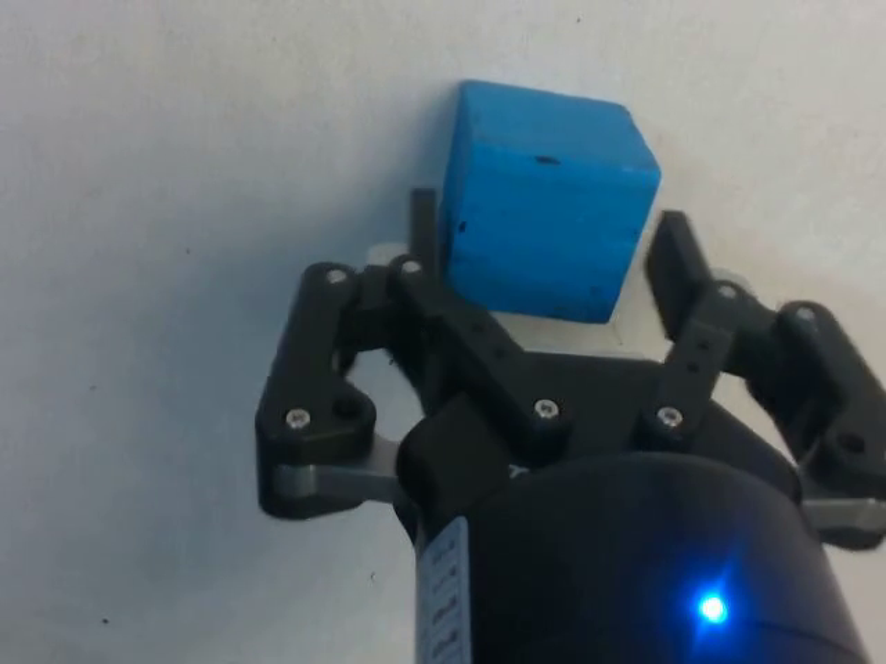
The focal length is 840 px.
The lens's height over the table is 25.2 cm.
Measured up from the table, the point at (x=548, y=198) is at 5.1 cm.
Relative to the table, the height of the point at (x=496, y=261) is 5.1 cm.
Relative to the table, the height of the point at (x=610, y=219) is 5.2 cm.
